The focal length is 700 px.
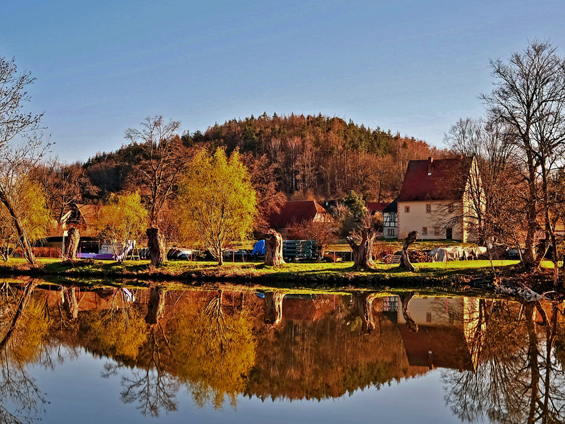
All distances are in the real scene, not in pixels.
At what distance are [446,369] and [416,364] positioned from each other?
2.19 ft

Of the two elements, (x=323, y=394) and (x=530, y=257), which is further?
(x=530, y=257)

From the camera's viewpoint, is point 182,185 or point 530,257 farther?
point 182,185

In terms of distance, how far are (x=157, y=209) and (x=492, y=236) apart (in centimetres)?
1831

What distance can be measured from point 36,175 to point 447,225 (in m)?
32.4

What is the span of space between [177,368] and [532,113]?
23213 millimetres

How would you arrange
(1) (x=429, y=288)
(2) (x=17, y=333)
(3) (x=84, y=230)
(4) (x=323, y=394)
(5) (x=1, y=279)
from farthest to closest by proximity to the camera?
(3) (x=84, y=230) → (5) (x=1, y=279) → (1) (x=429, y=288) → (2) (x=17, y=333) → (4) (x=323, y=394)

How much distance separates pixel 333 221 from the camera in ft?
199

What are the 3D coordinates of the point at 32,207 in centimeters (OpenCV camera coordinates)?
(-1549, -28, 4354)

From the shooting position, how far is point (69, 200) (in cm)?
6422

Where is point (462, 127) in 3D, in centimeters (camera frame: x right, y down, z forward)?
(1311, -614, 5127)

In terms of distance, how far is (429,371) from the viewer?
12696mm

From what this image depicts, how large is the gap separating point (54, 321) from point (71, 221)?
1942 inches

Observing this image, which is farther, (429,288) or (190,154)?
(190,154)

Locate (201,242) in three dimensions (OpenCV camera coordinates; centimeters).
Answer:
(-442, 168, 3863)

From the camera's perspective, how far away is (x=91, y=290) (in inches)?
1127

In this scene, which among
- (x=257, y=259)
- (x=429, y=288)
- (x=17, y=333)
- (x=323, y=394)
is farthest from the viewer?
(x=257, y=259)

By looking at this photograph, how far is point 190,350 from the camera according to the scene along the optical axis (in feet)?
46.5

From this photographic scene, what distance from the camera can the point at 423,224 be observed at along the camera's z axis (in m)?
61.0

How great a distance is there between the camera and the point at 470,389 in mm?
11291

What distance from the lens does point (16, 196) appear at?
40.9 meters

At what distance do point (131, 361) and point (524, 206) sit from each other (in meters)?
24.0

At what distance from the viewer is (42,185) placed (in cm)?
4897
